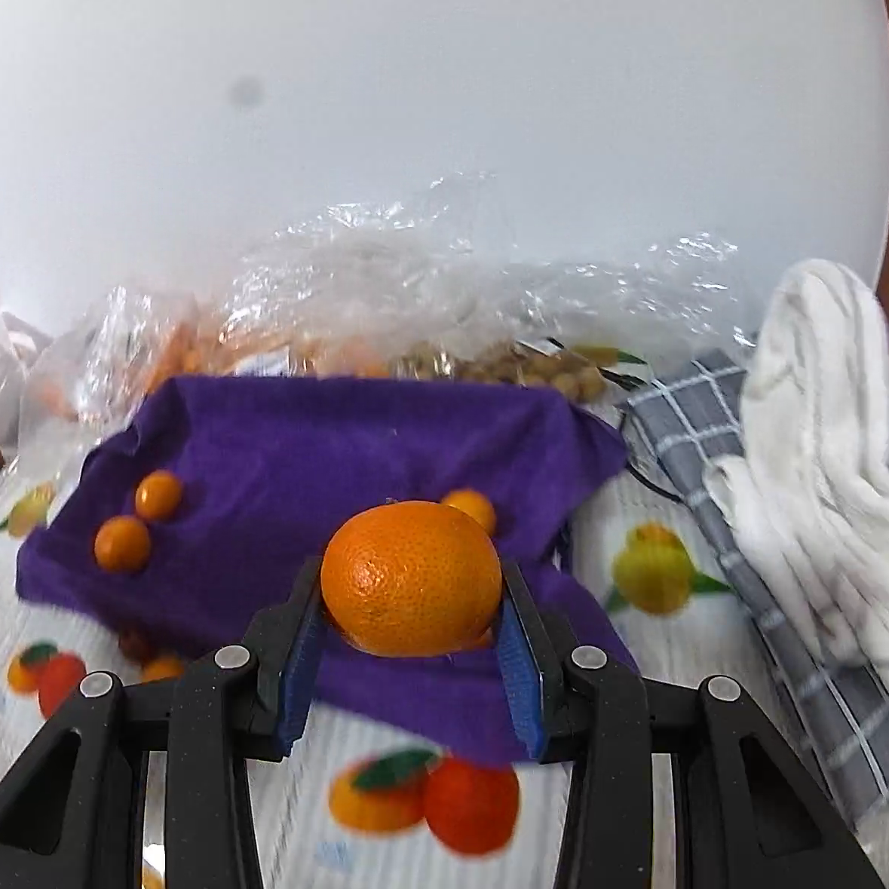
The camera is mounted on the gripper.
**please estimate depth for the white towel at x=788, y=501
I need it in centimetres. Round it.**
18

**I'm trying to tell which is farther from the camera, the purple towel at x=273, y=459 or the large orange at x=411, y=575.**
purple towel

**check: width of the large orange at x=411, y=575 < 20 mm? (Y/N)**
N

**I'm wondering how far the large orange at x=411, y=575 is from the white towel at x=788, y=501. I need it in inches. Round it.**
9

